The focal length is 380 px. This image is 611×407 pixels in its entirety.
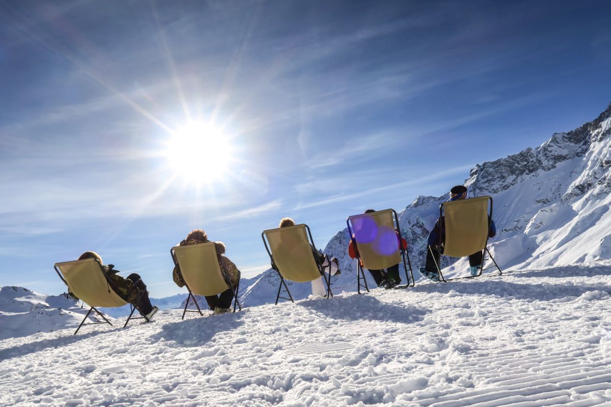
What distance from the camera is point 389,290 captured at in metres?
6.60

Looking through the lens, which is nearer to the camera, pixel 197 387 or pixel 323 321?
pixel 197 387

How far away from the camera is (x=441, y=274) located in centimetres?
643

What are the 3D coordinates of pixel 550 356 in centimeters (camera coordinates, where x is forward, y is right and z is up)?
(235, 152, -95)

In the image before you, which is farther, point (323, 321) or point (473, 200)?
point (473, 200)

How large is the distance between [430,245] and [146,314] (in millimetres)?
5217

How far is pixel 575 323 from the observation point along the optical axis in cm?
294

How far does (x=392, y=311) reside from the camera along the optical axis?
14.3ft

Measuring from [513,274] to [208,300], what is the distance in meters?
5.28

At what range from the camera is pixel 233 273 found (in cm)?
640

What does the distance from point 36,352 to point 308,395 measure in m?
4.36

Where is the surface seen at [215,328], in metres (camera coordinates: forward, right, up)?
(4.67, -1.12, -1.55)

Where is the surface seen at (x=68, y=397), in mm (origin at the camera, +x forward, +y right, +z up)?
(2643, -1657, -1361)

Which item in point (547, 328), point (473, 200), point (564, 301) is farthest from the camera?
point (473, 200)

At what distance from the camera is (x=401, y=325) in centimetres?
359

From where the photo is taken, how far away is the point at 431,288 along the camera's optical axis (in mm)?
5730

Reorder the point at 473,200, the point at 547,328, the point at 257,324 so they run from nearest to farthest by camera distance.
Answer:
1. the point at 547,328
2. the point at 257,324
3. the point at 473,200

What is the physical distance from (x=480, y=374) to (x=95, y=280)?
604 cm

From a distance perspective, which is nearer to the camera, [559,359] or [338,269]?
[559,359]

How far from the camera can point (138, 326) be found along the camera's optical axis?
6.01 metres

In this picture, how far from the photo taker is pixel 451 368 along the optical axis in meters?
2.33

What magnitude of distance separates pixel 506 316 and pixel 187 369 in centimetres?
284

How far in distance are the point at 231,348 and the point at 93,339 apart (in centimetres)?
285
